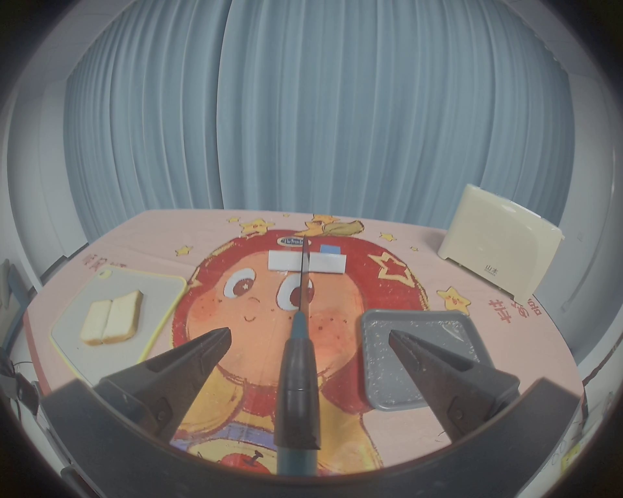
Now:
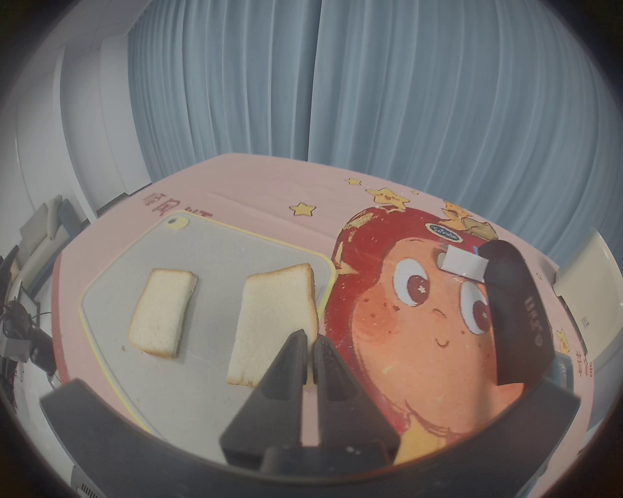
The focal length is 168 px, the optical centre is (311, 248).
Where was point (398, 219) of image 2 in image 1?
[253, 242]
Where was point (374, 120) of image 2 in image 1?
[273, 156]
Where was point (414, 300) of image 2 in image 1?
[235, 294]
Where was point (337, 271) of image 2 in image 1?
[188, 286]
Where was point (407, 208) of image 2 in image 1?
[268, 231]
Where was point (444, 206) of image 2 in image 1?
[310, 219]
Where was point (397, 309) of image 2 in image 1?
[220, 301]
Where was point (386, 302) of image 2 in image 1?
[214, 298]
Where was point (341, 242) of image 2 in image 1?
[198, 268]
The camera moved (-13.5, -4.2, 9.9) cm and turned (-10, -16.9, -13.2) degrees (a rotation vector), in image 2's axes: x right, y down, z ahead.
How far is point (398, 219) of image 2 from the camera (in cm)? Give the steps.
In image 1: (253, 242)
Lens distortion: too large to triangulate
Depth by eye ≈ 23.2 cm
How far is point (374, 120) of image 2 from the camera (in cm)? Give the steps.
In image 1: (273, 156)
Lens distortion: too large to triangulate
Depth by eye ≈ 65.2 cm
